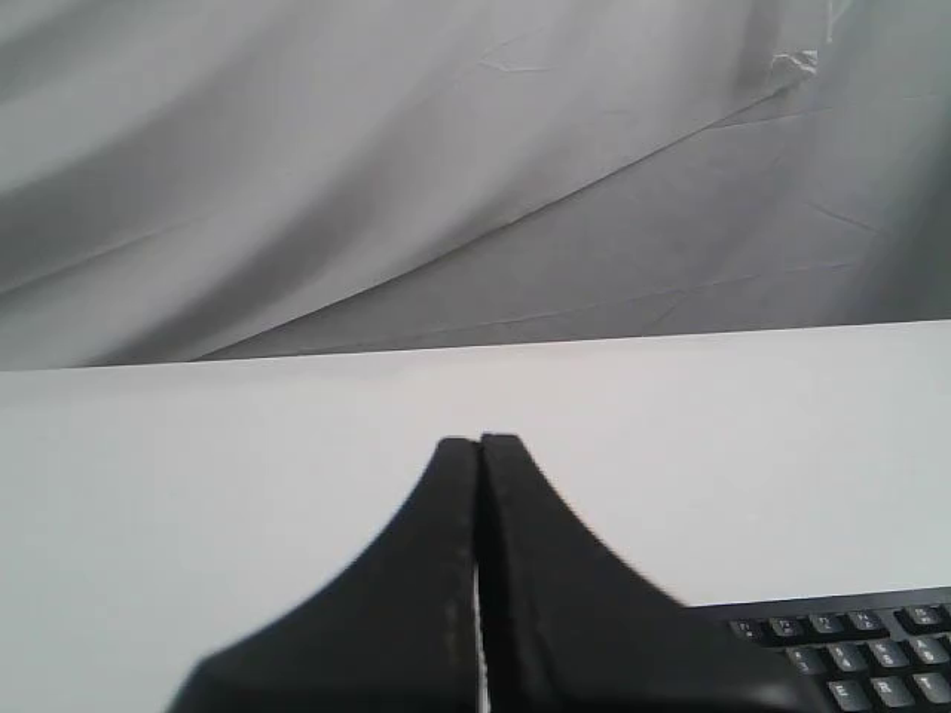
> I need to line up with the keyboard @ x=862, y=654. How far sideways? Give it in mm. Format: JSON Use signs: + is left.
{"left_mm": -113}
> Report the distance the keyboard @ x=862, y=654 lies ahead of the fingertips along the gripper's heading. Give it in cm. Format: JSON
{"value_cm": 6.8}
